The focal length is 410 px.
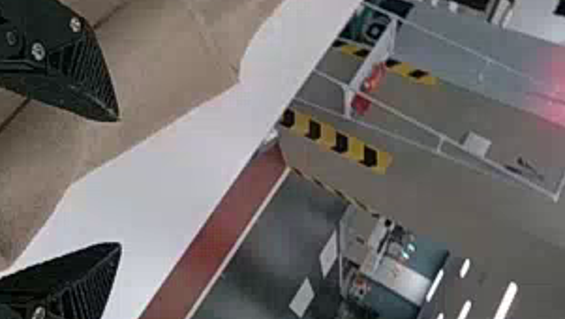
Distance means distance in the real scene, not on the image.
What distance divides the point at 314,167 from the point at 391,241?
28.781 feet

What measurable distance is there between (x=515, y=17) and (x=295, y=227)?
26.472 ft

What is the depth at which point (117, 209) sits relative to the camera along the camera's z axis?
0.461 m

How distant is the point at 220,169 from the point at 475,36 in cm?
253.3

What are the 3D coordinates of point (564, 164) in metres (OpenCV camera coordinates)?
(1.485, 0.027, 2.202)

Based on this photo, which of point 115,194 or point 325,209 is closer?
point 115,194

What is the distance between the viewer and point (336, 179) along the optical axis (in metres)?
2.896

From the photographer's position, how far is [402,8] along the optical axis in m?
2.907

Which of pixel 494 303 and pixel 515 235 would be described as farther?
pixel 494 303

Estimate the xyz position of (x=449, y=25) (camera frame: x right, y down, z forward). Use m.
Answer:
(1.073, -0.862, 2.708)

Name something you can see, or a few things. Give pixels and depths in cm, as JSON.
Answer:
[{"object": "towel", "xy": [143, 42], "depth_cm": 35.6}]

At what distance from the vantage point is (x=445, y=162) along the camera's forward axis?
7.476ft

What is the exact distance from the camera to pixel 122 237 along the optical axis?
492mm

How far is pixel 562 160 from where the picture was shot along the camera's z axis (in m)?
2.214

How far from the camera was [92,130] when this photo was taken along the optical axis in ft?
1.119

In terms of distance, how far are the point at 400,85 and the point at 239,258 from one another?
1887 millimetres

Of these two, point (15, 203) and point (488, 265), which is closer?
point (15, 203)

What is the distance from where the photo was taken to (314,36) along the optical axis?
723 mm
